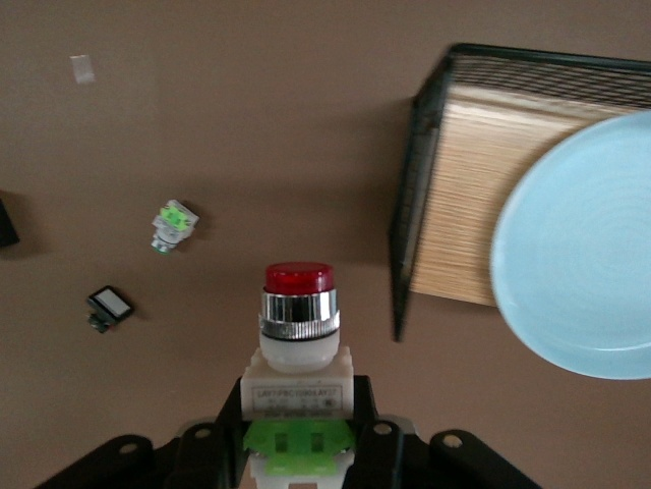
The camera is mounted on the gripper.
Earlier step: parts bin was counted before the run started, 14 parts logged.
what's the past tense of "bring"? The past tense of "bring" is "brought".
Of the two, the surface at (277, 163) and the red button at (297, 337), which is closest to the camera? red button at (297, 337)
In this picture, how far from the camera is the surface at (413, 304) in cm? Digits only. 47.7
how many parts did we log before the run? 14 parts
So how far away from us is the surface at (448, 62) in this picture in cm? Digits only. 24.6
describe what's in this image A black gripper holds a red-capped push-button-style part above a brown surface, with a few small parts on the left and a light blue plate over a wood-bottomed black mesh basket on the right.
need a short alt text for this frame Robot gripper holding a red-topped electrical part near a basket and a blue plate.
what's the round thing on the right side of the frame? It's a light blue plate.
